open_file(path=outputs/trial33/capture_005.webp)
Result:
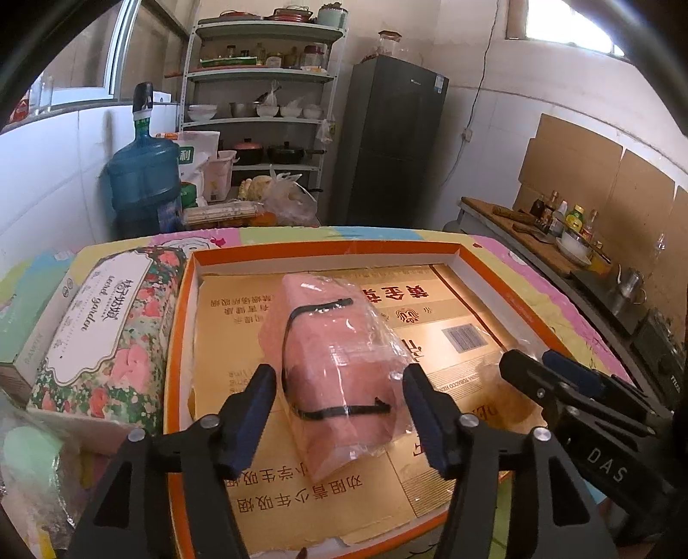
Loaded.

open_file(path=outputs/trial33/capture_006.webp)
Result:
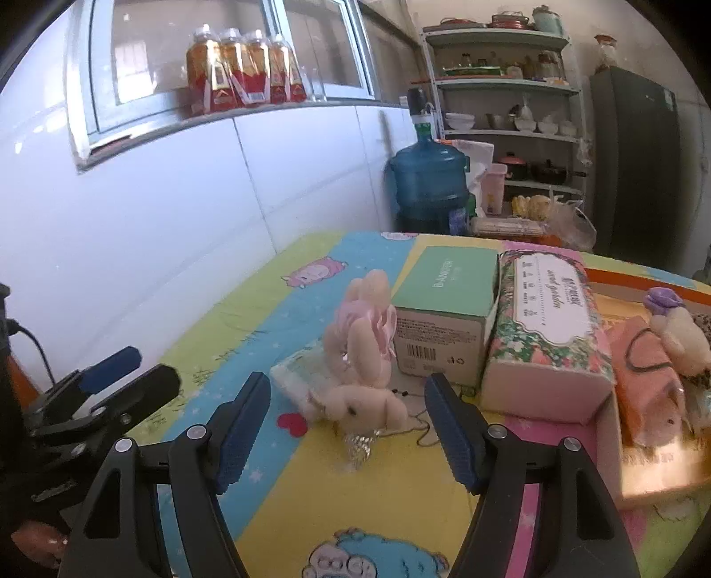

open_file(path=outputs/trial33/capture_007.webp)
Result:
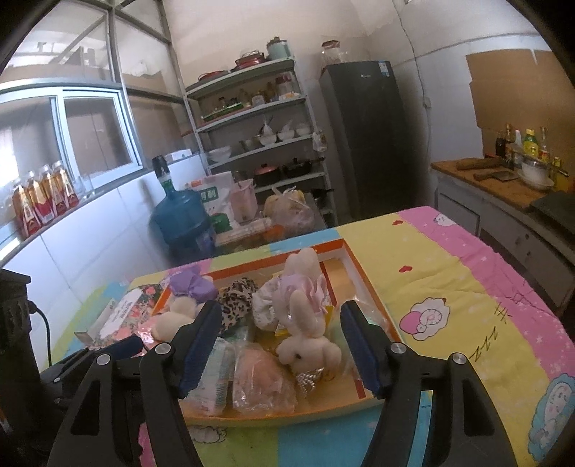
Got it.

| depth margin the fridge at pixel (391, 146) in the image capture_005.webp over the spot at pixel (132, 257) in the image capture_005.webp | 4.6 feet |
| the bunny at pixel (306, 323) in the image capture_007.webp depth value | 0.5 feet |
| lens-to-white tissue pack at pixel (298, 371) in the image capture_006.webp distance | 0.6 feet |
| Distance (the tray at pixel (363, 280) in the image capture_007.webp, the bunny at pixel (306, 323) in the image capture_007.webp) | 0.4 feet |
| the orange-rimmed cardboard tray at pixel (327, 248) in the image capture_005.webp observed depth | 0.8 feet |
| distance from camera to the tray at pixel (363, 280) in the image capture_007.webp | 0.8 feet |
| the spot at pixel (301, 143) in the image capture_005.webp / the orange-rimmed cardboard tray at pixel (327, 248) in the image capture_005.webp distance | 6.2 feet |
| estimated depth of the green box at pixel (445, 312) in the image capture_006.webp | 0.5 feet |
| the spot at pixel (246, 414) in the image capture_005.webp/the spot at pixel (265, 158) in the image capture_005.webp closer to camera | the spot at pixel (246, 414) in the image capture_005.webp |
